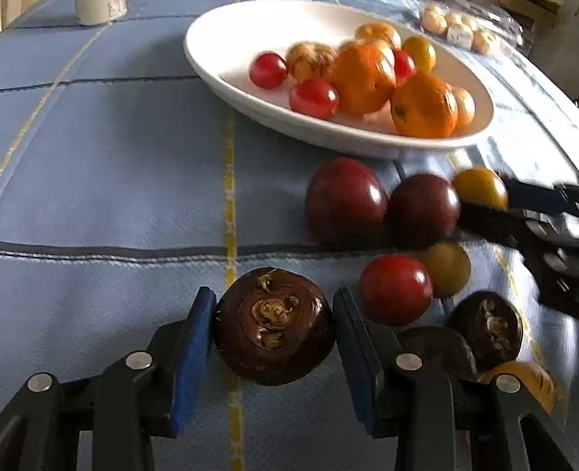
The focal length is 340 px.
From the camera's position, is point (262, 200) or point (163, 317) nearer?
point (163, 317)

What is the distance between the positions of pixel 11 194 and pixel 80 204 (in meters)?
0.05

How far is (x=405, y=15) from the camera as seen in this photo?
1.492 ft

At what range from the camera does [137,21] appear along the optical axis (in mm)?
318

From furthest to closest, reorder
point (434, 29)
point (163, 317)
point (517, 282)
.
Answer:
point (434, 29)
point (517, 282)
point (163, 317)

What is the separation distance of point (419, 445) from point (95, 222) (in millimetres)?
169

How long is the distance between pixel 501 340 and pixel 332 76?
178mm

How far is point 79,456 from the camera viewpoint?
9.2 cm

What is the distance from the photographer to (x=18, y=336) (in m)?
0.11

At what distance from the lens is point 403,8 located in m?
0.49

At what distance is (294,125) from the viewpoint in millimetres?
171

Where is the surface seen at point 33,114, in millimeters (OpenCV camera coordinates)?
(-197, -89, 199)

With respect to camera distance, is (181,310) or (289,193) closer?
(181,310)

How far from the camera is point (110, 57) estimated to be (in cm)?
25.8

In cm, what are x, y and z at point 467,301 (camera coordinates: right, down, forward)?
(8.3, 3.2, 14.3)

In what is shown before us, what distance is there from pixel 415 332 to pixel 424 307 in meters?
0.01

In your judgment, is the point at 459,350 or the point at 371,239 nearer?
the point at 459,350

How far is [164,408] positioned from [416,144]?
165mm

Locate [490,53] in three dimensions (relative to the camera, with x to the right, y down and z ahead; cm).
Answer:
(32.0, -27.5, 41.5)

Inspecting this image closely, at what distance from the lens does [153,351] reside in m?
0.09

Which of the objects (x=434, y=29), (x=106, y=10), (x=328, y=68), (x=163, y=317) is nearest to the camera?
(x=163, y=317)

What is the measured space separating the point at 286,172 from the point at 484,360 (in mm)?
145

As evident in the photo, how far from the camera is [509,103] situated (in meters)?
0.32
